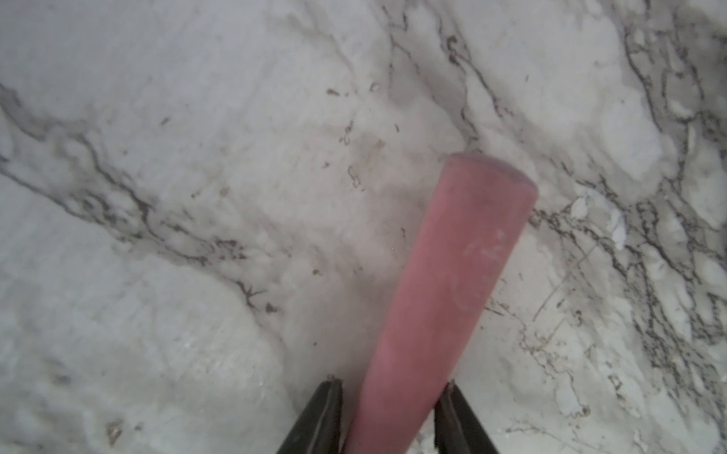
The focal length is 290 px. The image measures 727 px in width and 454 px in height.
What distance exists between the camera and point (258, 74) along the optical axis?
9.6 centimetres

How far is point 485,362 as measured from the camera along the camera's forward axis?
10.2 centimetres

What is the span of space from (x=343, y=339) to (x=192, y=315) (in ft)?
0.155

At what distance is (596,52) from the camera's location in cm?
10.3

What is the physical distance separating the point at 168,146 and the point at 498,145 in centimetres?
10.7

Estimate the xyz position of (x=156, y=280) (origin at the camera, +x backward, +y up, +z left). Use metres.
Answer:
(-0.095, -0.015, 0.062)

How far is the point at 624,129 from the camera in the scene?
0.104 m

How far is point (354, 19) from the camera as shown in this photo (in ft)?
0.321

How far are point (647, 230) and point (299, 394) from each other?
140mm

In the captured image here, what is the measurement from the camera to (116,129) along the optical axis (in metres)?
0.094

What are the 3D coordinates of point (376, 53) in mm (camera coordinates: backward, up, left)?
(-98, 54, -5)

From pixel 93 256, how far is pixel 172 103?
48 mm

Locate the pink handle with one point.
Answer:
(453, 258)

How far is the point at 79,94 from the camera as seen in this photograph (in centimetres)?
9.3

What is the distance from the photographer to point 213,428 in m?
0.096
